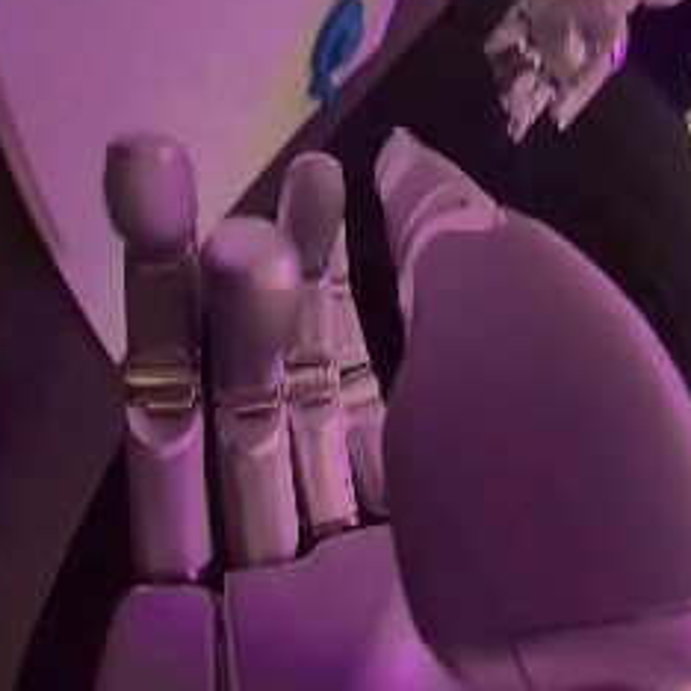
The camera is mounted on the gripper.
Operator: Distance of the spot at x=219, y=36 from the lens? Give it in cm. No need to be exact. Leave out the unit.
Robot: 16
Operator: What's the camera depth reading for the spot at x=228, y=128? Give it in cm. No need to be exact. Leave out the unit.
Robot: 23
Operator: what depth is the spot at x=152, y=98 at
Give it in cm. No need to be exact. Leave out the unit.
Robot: 15
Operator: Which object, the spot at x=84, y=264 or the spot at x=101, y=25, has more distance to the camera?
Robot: spot at x=84, y=264
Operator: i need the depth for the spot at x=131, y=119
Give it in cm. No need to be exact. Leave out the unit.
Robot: 15
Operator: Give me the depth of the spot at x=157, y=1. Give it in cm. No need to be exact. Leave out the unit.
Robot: 12
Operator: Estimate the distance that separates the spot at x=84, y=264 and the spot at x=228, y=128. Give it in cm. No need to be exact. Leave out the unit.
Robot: 11
